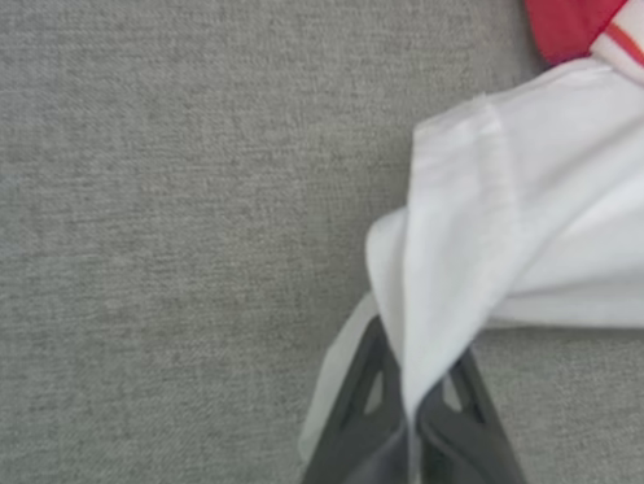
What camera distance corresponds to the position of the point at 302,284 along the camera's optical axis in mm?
146

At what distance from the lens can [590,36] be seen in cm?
15.5

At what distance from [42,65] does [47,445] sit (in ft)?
0.269

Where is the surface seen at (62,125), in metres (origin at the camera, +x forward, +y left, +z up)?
(0.146, 0.056, 0.025)

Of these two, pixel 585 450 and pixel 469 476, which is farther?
pixel 585 450

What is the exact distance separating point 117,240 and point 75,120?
2.8 centimetres

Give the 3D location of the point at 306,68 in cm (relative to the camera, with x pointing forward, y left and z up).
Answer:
(15.7, 0.3, 4.2)

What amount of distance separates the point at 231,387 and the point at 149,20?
0.086 m

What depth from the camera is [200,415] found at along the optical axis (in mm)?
138

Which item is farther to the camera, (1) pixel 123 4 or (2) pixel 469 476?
(1) pixel 123 4

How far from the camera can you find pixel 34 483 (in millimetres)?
131

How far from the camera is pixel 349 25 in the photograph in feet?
0.529

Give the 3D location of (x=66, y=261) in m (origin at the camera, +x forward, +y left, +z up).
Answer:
(0.140, 0.054, -0.004)

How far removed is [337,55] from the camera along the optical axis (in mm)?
159

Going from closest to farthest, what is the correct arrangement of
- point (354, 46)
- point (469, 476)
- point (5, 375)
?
point (469, 476), point (5, 375), point (354, 46)

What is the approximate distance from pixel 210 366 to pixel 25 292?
0.134 feet

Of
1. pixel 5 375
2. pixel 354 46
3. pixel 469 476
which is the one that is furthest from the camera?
pixel 354 46

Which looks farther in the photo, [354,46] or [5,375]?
[354,46]

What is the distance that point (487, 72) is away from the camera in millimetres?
164

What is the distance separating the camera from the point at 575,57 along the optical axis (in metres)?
0.159

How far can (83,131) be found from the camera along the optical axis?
0.146 m
